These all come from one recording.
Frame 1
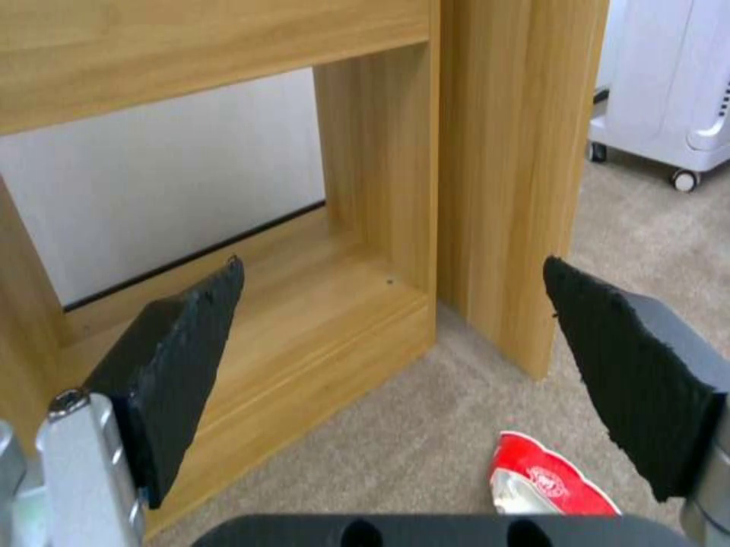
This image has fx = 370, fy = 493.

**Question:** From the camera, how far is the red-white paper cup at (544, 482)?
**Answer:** approximately 429 mm

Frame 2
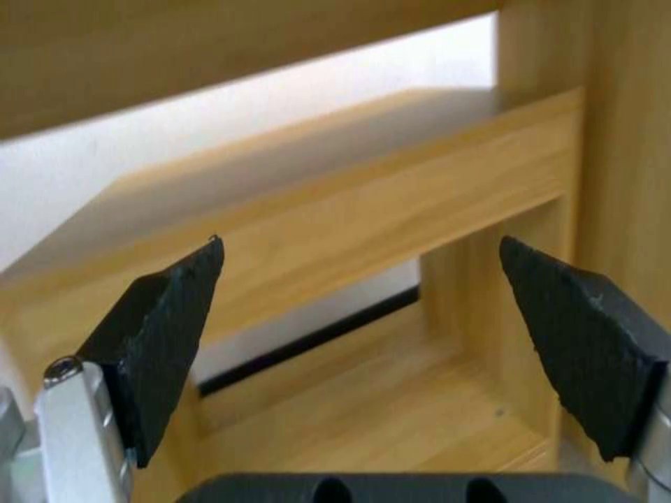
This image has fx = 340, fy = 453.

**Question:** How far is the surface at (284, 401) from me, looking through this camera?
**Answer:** approximately 709 mm

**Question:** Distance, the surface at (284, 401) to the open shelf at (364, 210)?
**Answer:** approximately 480 mm

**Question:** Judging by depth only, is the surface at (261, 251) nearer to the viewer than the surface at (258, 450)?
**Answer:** yes

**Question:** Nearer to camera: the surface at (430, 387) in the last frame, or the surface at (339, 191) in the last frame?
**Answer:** the surface at (339, 191) in the last frame

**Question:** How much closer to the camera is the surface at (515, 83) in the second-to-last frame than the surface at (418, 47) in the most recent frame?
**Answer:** 376 mm

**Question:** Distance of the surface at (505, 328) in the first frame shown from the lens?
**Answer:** approximately 623 mm

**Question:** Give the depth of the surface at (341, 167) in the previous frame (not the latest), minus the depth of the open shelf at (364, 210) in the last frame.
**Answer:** 441 mm

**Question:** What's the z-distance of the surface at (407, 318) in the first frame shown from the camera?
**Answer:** approximately 619 mm

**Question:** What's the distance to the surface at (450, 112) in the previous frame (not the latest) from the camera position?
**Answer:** approximately 600 mm

